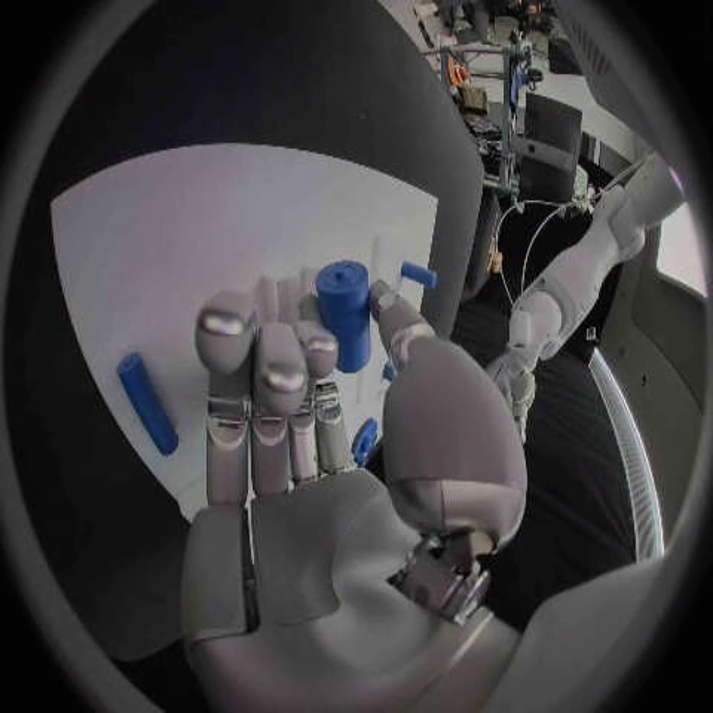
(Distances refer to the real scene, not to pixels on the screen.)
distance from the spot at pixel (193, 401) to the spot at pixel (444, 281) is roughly 0.471 meters
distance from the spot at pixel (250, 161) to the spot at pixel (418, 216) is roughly 0.209 meters
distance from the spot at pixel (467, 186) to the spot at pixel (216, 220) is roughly 0.496 meters
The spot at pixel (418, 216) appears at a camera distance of 0.224 meters.
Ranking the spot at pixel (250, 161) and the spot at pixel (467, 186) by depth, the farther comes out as the spot at pixel (467, 186).
